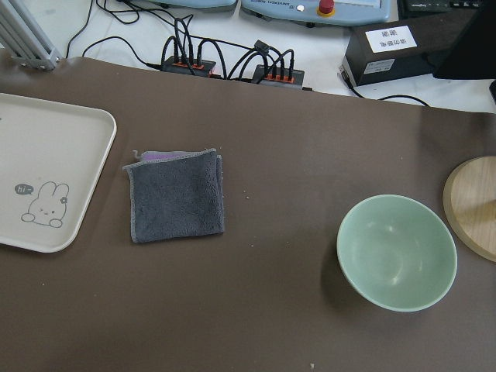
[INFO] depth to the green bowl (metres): 0.45
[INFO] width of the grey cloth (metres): 0.13
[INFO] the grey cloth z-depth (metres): 0.50
